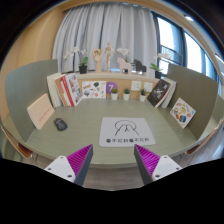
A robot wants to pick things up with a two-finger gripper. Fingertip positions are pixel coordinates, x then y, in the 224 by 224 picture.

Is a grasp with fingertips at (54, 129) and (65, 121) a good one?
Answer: Yes

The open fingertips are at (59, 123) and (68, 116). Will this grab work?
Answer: No

